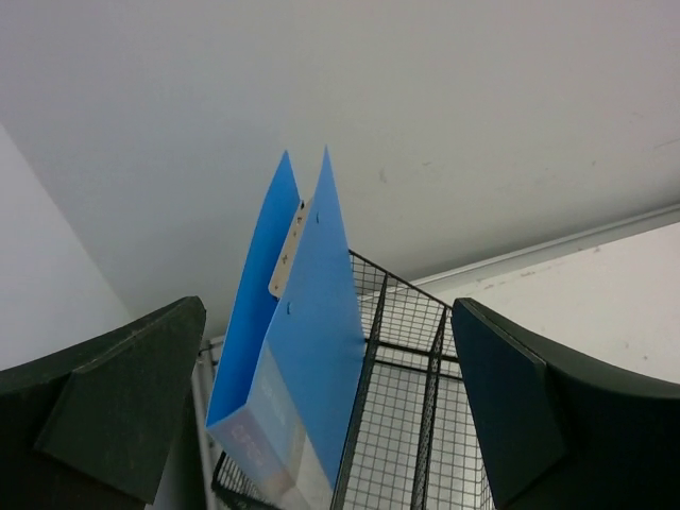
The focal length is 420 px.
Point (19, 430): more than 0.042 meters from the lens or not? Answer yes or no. yes
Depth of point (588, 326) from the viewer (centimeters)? 63.5
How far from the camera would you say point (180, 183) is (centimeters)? 47.0
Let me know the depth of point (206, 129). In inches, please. 17.2
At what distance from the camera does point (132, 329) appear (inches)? 4.3
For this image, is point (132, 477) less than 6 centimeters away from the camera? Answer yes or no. no
